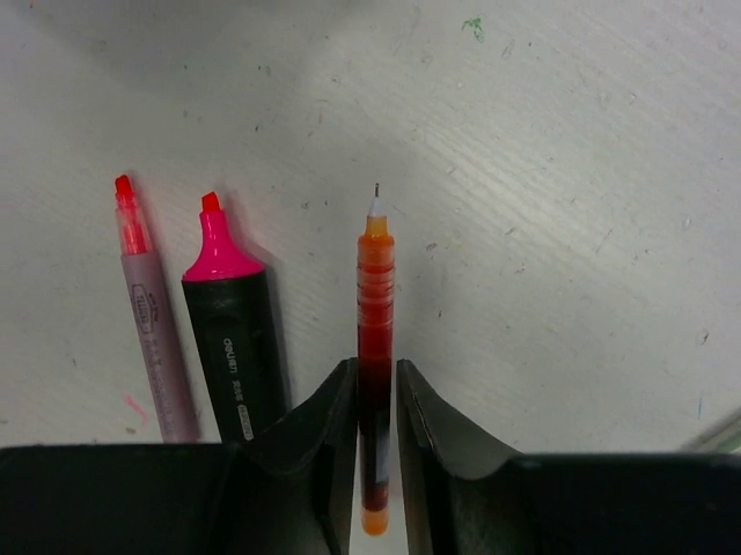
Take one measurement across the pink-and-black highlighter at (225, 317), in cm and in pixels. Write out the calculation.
True size ≈ 2.5 cm
Endpoints: (193, 325), (269, 307)
Apparent size = √((269 - 193)² + (325 - 307)²) = 78 px
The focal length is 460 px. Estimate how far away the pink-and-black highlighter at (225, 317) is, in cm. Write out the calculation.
Depth = focal length · true size / apparent size = 460 · 2.5 / 78 = 14.7 cm
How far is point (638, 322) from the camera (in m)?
0.16
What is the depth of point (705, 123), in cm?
14.3
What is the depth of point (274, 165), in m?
0.15
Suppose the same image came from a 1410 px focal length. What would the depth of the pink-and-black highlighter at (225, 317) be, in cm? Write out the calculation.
Depth = focal length · true size / apparent size = 1410 · 2.5 / 78 = 45.2 cm
